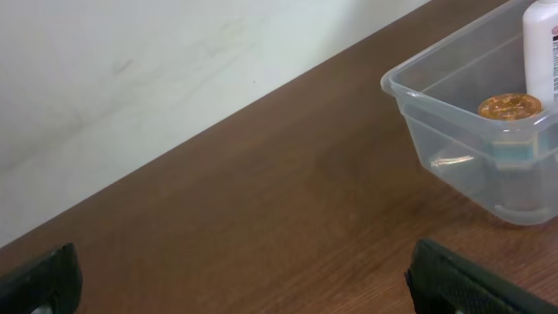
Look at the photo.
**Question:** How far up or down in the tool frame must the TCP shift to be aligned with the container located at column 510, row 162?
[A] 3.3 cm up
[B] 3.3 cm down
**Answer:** B

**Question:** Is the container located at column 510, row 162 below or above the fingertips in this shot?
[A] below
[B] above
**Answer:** B

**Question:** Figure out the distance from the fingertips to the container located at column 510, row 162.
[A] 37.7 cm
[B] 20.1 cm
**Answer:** B

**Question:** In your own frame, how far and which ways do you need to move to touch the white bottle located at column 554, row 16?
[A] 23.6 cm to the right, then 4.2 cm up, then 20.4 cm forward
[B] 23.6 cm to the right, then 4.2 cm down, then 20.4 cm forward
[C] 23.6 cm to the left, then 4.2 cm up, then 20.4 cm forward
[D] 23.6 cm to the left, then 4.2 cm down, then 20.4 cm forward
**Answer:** A

